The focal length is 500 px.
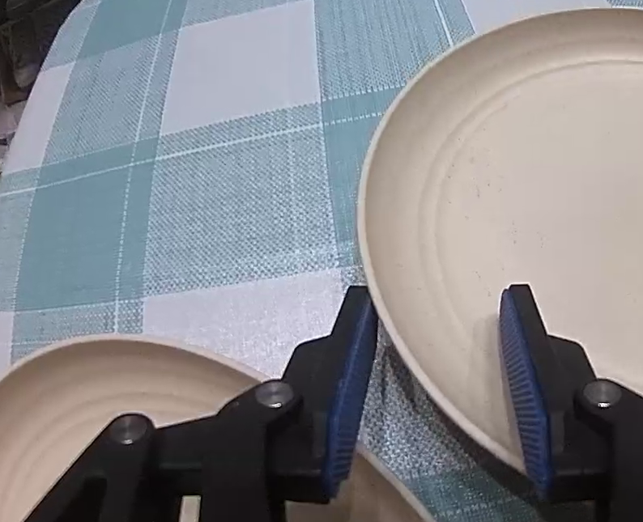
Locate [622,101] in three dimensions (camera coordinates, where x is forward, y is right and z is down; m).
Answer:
(0.151, 0.109, -0.057)

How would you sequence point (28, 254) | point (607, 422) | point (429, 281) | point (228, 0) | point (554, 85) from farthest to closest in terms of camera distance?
point (228, 0) > point (28, 254) > point (554, 85) > point (429, 281) > point (607, 422)

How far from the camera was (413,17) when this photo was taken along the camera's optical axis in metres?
0.212

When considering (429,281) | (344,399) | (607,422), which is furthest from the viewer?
(429,281)

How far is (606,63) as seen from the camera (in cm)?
15.7

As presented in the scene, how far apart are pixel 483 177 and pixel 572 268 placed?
4.1 centimetres

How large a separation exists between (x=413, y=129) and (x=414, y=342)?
72 millimetres

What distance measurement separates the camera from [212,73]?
224 mm

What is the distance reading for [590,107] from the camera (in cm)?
15.3

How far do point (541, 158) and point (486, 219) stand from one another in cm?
3.1

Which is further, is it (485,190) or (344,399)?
(485,190)

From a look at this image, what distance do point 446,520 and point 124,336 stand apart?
4.25 inches

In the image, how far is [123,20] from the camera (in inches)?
10.39

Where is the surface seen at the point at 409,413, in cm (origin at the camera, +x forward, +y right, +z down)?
(14.5, 2.5, 4.7)

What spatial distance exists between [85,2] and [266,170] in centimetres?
22.3

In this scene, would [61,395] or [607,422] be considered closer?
[607,422]

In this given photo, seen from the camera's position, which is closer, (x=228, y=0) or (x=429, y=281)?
(x=429, y=281)

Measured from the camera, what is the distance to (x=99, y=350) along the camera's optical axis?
0.483 ft

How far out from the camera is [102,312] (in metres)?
0.183

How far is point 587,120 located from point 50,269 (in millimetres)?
227

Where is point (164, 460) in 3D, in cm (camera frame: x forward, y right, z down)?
(7.7, -2.8, 3.4)

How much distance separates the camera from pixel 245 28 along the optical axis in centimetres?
23.3

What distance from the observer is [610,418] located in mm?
67
